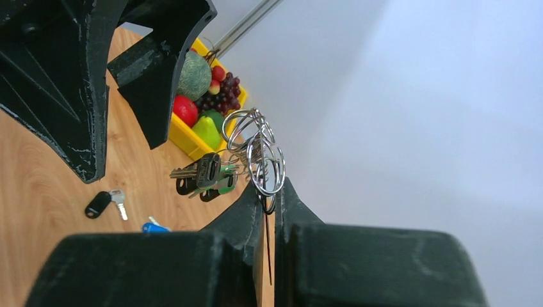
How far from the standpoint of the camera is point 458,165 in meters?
0.598

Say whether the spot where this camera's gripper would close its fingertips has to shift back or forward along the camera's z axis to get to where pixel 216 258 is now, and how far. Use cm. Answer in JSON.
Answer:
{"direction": "back", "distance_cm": 11.5}

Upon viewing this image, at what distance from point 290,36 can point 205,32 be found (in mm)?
272

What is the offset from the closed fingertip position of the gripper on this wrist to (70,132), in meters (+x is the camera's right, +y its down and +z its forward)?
(-0.100, -0.029, -0.004)

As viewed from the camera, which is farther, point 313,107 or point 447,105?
point 313,107

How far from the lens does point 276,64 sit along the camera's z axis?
842 mm

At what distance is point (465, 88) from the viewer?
1.967 feet

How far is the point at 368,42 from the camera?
2.320 ft

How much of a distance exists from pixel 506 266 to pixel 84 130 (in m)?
0.747

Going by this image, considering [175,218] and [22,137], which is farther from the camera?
[175,218]

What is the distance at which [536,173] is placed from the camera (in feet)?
1.757

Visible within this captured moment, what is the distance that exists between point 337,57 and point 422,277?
78.4 centimetres

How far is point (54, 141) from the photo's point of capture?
14.8 centimetres

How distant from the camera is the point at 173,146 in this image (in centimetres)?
59.3

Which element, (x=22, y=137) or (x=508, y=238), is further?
(x=508, y=238)

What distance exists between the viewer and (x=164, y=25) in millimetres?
206

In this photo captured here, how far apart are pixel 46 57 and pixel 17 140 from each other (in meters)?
0.329

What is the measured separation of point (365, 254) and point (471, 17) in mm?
780

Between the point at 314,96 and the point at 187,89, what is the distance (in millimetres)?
350

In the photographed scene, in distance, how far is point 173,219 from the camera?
498 mm

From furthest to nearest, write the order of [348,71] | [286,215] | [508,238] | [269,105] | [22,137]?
[269,105]
[348,71]
[508,238]
[22,137]
[286,215]

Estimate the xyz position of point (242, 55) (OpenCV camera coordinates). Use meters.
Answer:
(-0.087, -0.318, 0.907)

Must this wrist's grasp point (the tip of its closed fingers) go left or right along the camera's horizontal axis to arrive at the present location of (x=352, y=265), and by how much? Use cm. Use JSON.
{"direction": "right", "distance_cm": 1.6}

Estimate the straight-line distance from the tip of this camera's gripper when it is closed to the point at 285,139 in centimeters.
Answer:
66.8

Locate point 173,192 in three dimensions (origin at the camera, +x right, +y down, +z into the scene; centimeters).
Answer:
(-18.3, 7.9, 52.9)

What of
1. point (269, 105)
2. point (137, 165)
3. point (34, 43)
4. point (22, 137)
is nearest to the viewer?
point (34, 43)

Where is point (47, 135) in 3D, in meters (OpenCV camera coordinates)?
(-0.119, -0.009, 0.145)
